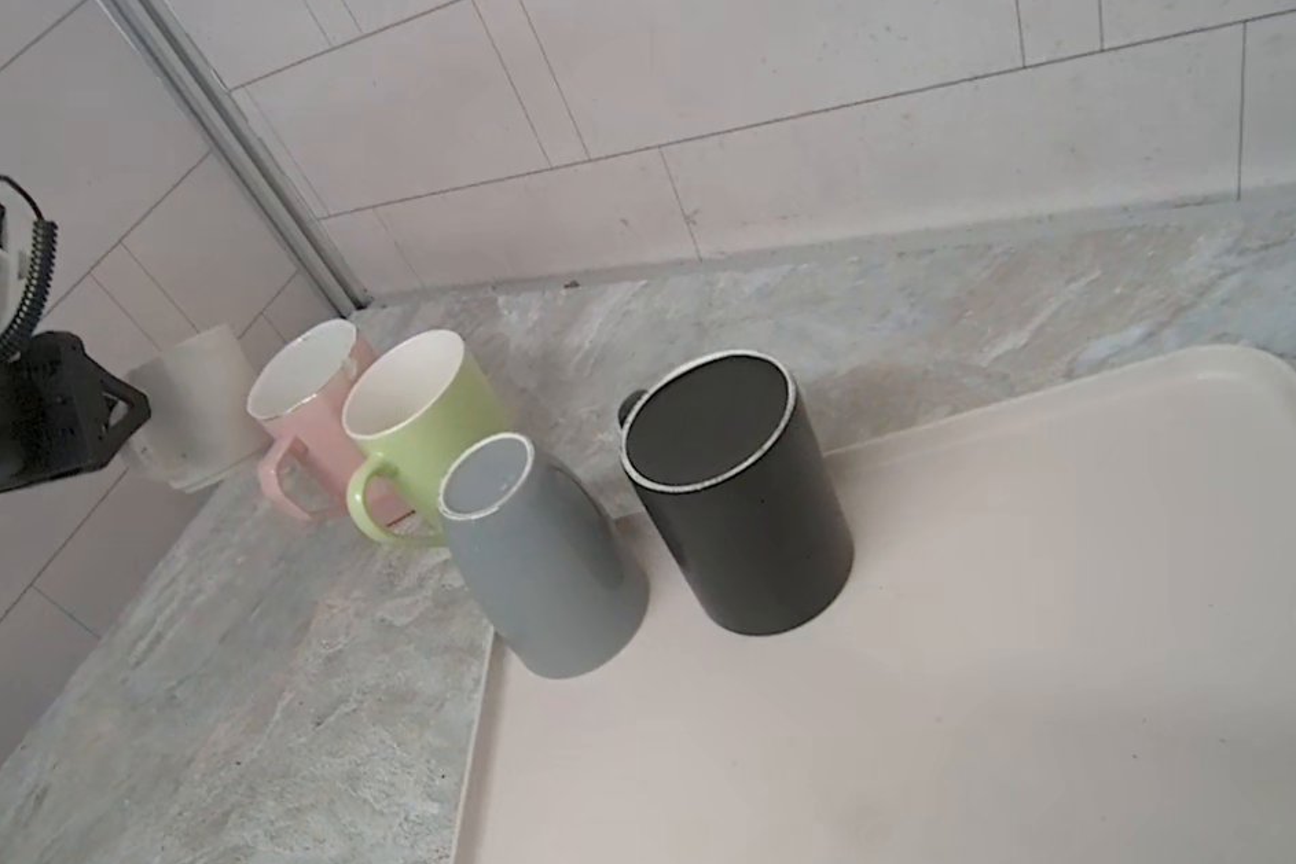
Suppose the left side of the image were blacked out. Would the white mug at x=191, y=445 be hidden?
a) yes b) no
a
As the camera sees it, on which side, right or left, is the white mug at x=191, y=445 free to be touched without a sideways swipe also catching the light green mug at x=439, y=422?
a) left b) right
a
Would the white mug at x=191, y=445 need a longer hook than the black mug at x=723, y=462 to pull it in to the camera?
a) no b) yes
b
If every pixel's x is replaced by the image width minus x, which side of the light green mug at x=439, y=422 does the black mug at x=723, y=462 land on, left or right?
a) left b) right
a
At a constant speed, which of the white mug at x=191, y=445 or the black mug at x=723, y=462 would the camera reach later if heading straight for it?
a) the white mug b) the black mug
a
